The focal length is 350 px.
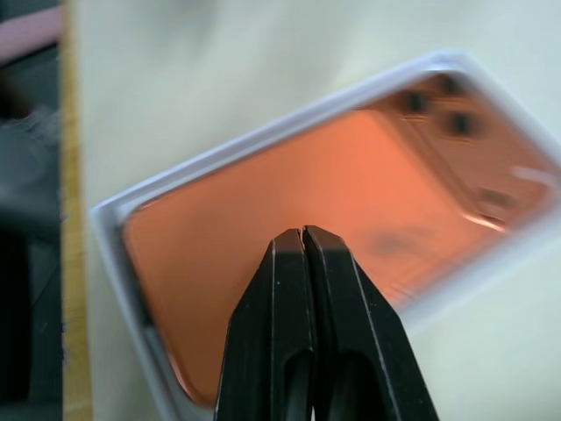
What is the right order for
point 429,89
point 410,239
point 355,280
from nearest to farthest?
point 355,280, point 410,239, point 429,89

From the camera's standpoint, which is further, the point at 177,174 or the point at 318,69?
the point at 318,69

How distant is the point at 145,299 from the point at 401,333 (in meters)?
0.08

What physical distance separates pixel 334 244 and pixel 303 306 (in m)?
0.02

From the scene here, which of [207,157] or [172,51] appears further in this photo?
[172,51]

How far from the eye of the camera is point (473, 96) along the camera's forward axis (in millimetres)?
162

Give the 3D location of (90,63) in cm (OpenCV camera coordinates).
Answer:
(-10.2, -8.1, 19.0)

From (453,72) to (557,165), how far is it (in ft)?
0.21

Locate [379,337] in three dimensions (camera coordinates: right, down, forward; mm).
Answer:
(18, 22, 59)

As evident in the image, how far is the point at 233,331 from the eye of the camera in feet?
0.20

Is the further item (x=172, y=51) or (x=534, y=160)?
(x=172, y=51)

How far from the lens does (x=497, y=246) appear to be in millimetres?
127

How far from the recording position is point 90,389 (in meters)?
0.11

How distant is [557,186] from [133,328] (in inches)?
6.67

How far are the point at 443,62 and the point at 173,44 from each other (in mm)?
151

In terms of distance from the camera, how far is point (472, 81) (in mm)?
168

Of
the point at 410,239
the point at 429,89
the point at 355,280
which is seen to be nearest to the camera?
the point at 355,280

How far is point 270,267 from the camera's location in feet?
0.23

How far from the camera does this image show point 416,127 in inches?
6.05

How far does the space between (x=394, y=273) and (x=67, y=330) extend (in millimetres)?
115

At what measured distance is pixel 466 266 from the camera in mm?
128

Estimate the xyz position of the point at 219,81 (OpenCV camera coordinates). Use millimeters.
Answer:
(-31, -71, 191)

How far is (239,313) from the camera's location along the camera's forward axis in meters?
0.06
